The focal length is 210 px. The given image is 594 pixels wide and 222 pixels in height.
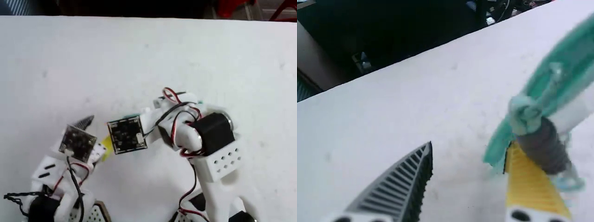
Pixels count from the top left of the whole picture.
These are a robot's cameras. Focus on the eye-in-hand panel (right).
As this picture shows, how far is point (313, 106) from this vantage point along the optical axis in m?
0.477

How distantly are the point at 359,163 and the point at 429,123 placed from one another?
12.8 cm

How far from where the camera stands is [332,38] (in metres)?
1.218

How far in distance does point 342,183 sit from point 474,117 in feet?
0.747

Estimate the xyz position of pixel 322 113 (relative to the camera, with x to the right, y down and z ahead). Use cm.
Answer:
(-26.2, 0.3, 45.1)

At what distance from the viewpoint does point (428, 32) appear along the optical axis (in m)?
0.799

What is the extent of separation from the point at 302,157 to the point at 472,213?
0.316 metres

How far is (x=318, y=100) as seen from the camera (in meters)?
0.487

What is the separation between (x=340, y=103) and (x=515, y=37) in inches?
16.42

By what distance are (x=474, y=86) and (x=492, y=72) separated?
4.9cm

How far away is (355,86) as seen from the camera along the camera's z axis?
0.493 m

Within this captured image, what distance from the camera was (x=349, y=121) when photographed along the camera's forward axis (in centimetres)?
41.2

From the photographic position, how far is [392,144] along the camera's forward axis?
34.6cm

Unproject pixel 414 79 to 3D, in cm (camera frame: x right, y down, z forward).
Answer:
(-6.7, -7.2, 46.0)

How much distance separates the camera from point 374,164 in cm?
32.8

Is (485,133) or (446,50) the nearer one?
(485,133)

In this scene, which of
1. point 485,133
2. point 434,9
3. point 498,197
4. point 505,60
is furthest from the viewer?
point 434,9

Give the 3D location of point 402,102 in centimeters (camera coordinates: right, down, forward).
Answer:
(-8.4, -1.7, 41.3)

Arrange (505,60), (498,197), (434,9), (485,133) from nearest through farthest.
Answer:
(498,197) < (485,133) < (505,60) < (434,9)

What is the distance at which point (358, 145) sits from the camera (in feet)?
1.191

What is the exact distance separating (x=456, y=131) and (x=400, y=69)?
0.810 feet

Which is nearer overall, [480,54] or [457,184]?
[457,184]

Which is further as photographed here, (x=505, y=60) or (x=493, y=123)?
(x=505, y=60)
